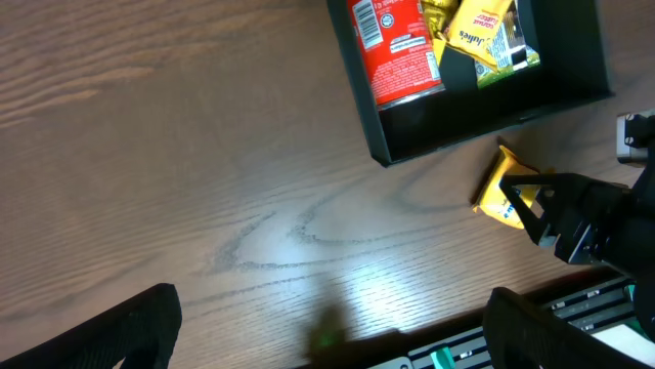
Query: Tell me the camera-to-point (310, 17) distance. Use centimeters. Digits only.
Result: 33.1
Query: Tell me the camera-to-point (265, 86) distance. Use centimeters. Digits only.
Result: 34.3
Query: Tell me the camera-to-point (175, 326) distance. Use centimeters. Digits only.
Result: 9.4
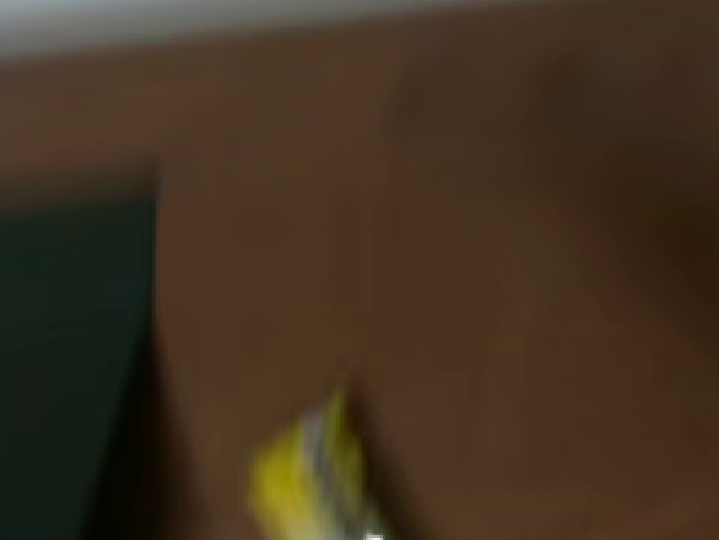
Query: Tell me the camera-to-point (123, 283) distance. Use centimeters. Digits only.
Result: 42.1
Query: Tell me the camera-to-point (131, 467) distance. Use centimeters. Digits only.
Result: 38.7
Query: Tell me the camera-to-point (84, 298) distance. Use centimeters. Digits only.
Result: 42.0
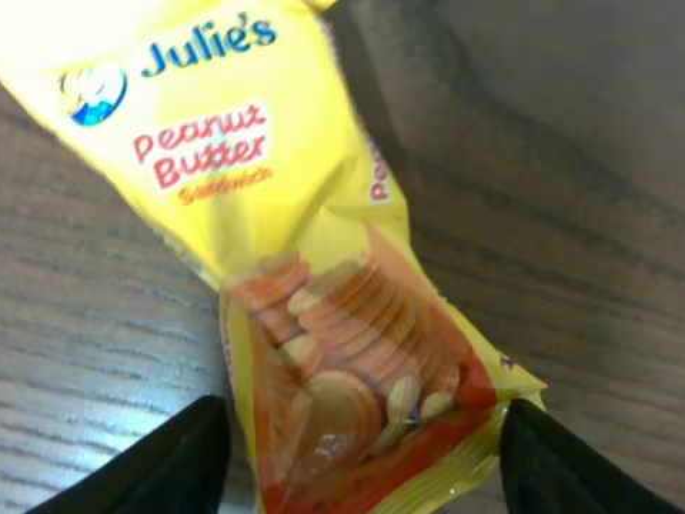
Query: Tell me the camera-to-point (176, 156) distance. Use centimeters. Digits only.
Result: 7.3
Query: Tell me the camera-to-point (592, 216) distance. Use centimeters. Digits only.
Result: 11.3
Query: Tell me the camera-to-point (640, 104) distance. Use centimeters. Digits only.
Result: 11.4
